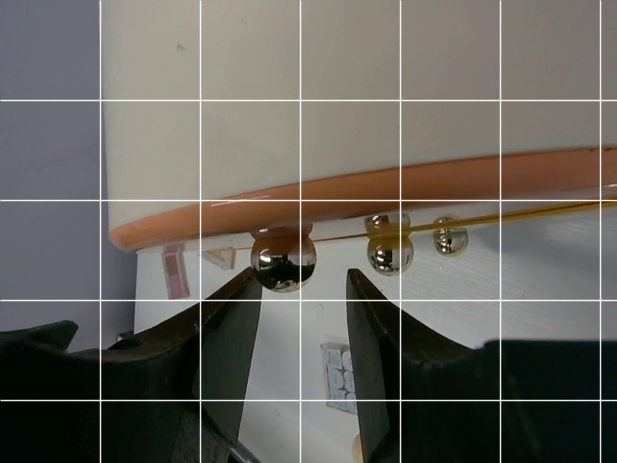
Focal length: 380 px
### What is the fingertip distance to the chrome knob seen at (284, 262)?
It measures 3.1 centimeters.

